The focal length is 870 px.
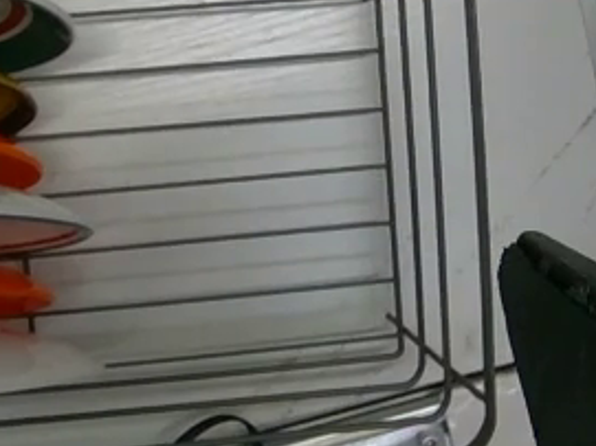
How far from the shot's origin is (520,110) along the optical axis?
476mm

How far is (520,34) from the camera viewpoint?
46.9cm

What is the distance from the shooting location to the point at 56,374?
46.3 centimetres

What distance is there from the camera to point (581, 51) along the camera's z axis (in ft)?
1.558

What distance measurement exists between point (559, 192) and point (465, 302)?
8.0 centimetres

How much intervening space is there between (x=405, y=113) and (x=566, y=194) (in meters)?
0.102

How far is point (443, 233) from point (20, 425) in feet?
0.811

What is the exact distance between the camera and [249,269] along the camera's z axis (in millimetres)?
474

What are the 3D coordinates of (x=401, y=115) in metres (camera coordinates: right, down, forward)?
(0.055, -0.059, 0.469)

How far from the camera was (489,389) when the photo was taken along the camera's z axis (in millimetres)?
419

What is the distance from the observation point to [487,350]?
41.9cm

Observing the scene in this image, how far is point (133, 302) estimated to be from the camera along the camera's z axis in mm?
469

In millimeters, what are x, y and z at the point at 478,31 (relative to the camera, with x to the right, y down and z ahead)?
(97, -104, 465)

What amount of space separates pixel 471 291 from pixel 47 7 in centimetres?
28.6

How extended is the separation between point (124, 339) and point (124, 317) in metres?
0.012

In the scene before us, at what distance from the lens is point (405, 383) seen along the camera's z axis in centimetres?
48.4

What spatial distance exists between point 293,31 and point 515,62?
0.403 feet

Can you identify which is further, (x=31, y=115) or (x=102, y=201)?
(x=102, y=201)

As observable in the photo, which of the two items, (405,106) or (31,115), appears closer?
(31,115)

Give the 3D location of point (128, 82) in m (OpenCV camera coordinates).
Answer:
(-0.089, -0.074, 0.447)
